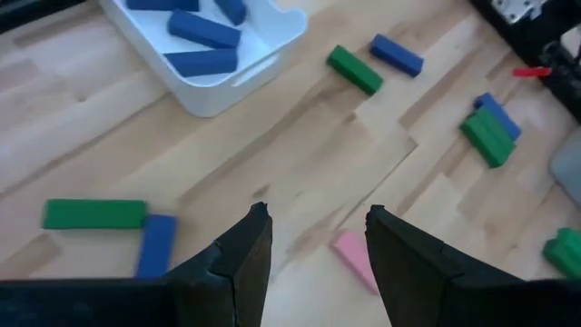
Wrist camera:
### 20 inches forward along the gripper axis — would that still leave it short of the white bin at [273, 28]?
no

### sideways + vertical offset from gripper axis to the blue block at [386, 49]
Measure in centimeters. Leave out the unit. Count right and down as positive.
[11.2, -6.8]

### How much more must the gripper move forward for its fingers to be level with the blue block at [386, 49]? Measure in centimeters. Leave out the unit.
32.0

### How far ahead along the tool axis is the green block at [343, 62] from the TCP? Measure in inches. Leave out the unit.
11.3

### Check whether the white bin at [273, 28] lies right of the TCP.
no

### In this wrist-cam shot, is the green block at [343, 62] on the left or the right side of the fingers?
right

